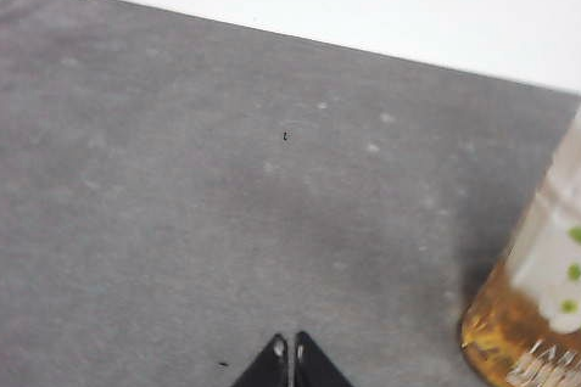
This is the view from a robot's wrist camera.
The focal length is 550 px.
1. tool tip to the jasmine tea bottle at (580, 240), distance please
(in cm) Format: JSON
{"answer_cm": 15.5}
